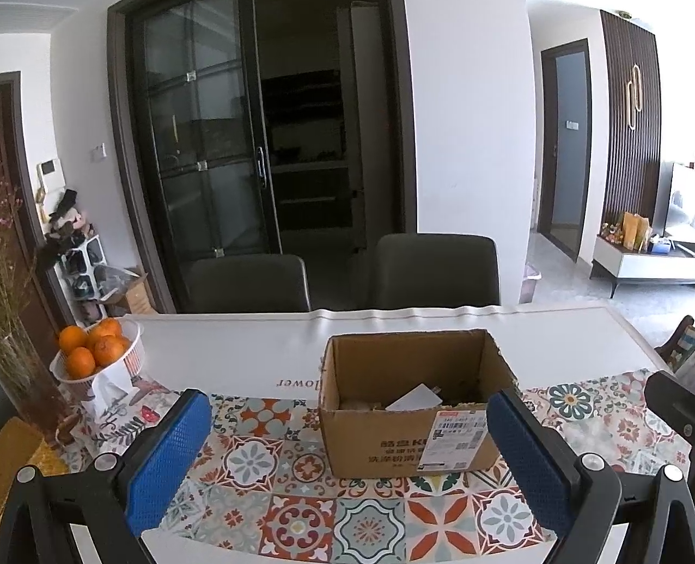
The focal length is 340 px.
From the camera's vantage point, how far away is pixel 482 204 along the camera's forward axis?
4.929ft

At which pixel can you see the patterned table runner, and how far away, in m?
[298,520], 0.358 m

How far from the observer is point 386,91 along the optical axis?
1.466 meters

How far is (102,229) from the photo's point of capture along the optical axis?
1.666 meters

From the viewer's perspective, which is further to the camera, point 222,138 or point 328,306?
point 328,306

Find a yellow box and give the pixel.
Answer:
(4, 477)

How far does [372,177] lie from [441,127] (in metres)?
0.477

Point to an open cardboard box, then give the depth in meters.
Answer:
(408, 434), 0.358 meters

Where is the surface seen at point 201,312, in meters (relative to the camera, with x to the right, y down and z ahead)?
(-0.433, 0.086, 0.923)

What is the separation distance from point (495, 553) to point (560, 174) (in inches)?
153.33

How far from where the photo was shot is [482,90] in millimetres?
1252

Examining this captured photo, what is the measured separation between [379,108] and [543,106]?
2.648m

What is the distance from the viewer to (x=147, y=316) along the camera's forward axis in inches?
34.61

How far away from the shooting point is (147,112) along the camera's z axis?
1452mm

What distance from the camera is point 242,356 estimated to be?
69.3 cm

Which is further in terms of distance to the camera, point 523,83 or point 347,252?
point 347,252

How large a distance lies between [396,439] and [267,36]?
3.286 meters

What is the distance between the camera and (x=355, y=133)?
1646mm

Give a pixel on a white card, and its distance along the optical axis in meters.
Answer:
[415,397], 0.482 meters

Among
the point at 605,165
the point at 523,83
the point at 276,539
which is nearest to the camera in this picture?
the point at 276,539

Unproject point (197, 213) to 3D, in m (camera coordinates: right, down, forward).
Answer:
(-0.855, -0.397, 1.753)
